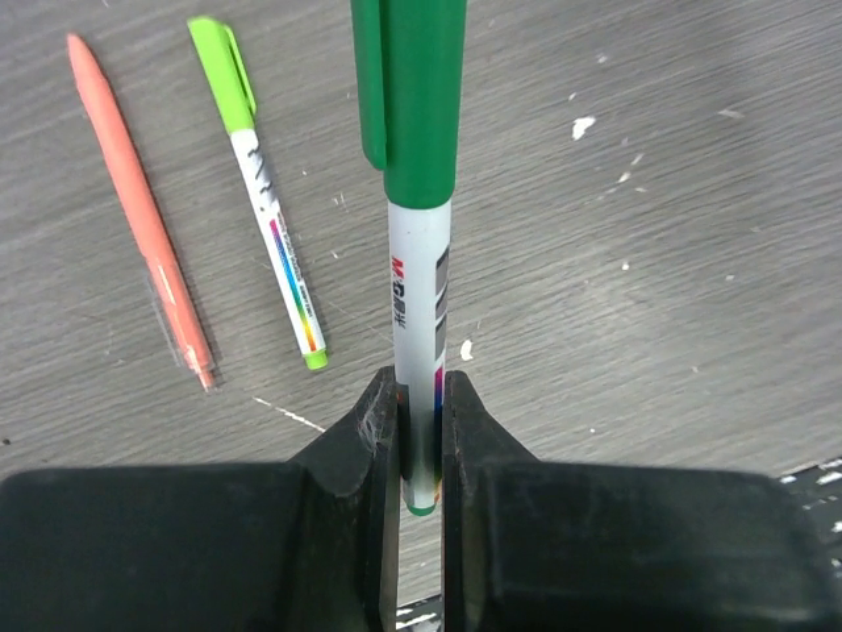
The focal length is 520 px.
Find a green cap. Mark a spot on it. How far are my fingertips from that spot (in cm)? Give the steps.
Where the fingertips would meet: pixel (413, 377), depth ~ 14.9 cm
Green cap: pixel (215, 42), depth ~ 19.0 cm
Forward = object depth - fingertip depth = 19.0 - 14.9 = 4.1 cm
Right of the fingertips ~ -7.5 cm
Down from the fingertips ~ -11.9 cm
Distance = sqrt(forward**2 + right**2 + down**2) = sqrt(4.1**2 + (-7.5)**2 + (-11.9)**2) = 14.7 cm
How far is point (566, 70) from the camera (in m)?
0.209
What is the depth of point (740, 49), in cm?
21.2
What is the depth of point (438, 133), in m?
0.069
